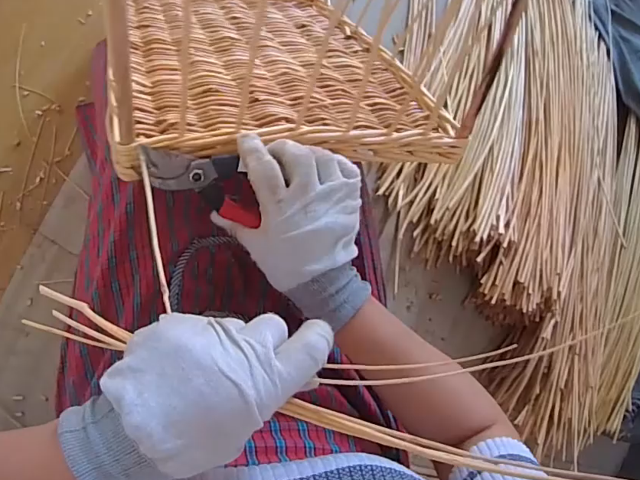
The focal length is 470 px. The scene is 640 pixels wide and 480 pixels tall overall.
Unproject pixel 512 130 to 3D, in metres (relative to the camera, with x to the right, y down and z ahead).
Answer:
(0.446, -0.230, 0.995)

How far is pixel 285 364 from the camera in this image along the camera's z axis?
0.817 feet

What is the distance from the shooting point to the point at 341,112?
0.528 m

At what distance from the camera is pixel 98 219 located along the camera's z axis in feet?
1.564

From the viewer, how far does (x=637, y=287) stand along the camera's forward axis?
41.89 inches

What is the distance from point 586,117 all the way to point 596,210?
24.6cm

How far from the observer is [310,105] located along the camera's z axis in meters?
0.521

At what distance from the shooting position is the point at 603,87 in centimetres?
115.3

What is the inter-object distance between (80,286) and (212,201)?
0.625 feet

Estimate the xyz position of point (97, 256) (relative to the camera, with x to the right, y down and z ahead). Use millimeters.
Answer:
(-233, 23, 460)

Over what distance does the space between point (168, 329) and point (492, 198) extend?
0.825 m

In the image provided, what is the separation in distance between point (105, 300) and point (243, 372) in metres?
0.270

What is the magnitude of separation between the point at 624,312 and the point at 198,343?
48.21 inches

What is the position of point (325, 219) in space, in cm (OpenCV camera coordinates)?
(0.4, -1.7, 38.7)

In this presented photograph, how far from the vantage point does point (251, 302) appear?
0.534m

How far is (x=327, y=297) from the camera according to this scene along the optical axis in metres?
0.405

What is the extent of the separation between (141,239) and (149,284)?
0.049 m

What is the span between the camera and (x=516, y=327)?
106.2 cm
